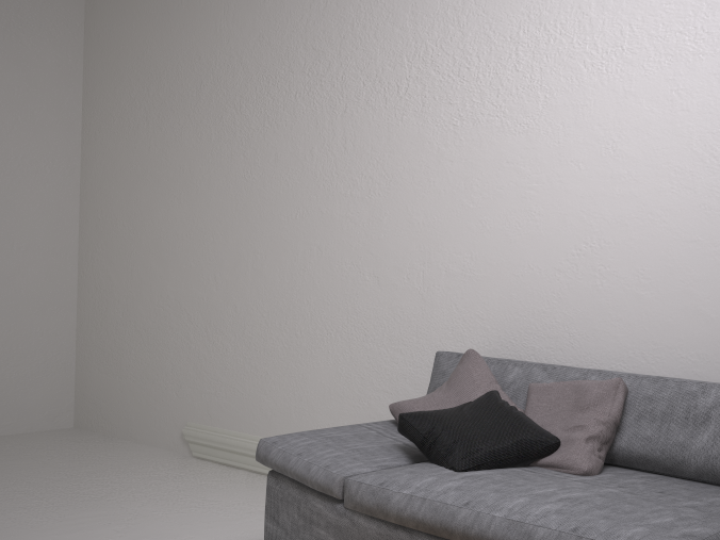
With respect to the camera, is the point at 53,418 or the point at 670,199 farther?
the point at 53,418

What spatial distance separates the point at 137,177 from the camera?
19.1 feet

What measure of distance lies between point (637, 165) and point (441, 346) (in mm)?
1198

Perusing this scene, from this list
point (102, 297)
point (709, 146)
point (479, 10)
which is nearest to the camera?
point (709, 146)

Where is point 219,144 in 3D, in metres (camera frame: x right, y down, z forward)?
(-0.76, -0.69, 5.28)

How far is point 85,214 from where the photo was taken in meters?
6.24

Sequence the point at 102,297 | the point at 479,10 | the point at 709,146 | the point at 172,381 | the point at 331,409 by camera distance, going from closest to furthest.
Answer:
the point at 709,146 < the point at 479,10 < the point at 331,409 < the point at 172,381 < the point at 102,297

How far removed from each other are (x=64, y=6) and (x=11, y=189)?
4.02ft

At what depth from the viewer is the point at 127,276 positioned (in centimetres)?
590

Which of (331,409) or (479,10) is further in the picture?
(331,409)

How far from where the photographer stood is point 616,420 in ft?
10.0

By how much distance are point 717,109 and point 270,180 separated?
2434 millimetres

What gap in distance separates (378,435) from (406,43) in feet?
6.22

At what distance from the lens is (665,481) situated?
2.87 metres

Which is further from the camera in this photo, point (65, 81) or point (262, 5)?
point (65, 81)

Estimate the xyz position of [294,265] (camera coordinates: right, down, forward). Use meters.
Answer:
(-0.33, -0.02, 4.83)

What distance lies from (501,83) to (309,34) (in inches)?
49.5

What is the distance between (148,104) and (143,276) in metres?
1.02

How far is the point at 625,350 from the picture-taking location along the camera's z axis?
3.51m

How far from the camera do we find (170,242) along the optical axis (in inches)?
220

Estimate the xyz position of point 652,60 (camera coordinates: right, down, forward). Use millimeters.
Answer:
(1091, -785, 3459)

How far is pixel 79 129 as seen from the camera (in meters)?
6.29

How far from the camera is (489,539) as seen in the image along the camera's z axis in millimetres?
2504
